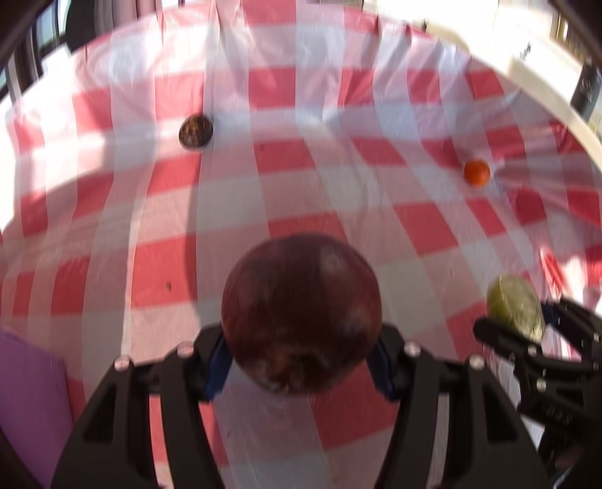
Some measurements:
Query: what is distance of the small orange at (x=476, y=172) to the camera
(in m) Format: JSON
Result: {"estimate_m": 0.223}
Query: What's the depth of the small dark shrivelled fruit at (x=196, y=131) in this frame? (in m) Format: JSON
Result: {"estimate_m": 0.206}
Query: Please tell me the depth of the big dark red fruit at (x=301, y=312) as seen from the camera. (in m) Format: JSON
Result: {"estimate_m": 0.066}
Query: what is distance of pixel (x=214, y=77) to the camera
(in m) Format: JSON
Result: {"estimate_m": 0.188}
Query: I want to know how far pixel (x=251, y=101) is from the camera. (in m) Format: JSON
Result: {"estimate_m": 0.228}
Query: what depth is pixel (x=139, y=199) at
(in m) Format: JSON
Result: {"estimate_m": 0.183}
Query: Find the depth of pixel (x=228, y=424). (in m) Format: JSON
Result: {"estimate_m": 0.103}
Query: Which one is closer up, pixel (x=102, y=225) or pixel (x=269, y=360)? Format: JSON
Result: {"estimate": "pixel (x=269, y=360)"}
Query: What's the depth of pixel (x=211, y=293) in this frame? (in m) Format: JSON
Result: {"estimate_m": 0.145}
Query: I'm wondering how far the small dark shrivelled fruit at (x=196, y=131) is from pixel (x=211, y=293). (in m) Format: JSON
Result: {"estimate_m": 0.172}
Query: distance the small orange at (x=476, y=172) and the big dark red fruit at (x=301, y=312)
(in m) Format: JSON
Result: {"estimate_m": 0.299}
